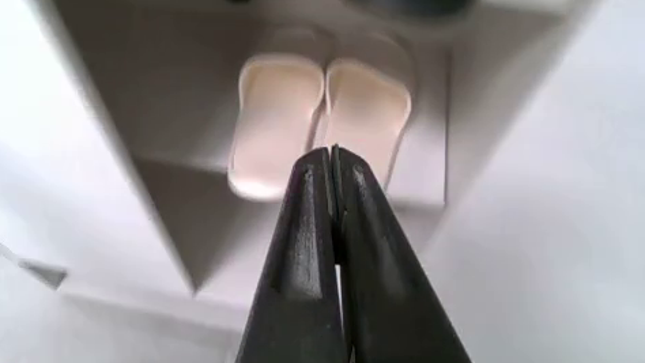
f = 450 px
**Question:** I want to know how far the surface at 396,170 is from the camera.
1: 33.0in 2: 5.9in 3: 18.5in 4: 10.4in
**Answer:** 3

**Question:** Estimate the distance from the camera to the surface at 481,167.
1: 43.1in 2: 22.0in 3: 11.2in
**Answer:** 3

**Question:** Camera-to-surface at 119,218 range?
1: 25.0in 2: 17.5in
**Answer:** 2

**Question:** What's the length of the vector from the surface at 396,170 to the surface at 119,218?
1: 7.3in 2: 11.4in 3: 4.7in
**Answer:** 2

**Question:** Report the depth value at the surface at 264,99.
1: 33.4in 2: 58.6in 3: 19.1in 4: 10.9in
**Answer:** 3

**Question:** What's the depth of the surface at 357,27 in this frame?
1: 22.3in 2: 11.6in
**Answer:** 1

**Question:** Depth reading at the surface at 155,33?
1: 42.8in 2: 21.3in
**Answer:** 2

